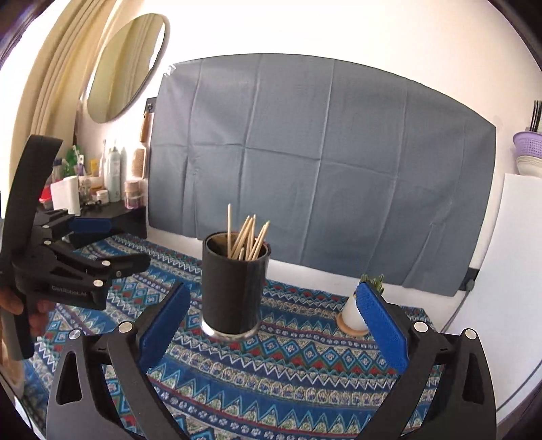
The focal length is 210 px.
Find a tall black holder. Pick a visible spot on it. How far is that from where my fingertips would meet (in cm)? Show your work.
Where the fingertips would meet: pixel (271, 282), depth ≈ 12.9 cm
Tall black holder: pixel (232, 284), depth ≈ 28.4 cm
Forward = object depth − fingertip depth = 28.4 − 12.9 = 15.5 cm
Right of the fingertips ≈ -5.4 cm
Down from the fingertips ≈ 4.8 cm
Total distance = √(forward² + right² + down²) = √(15.5² + (-5.4)² + 4.8²) = 17.1 cm
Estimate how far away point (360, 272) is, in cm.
55.8
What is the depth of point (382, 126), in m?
0.439
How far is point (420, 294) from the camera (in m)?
0.522
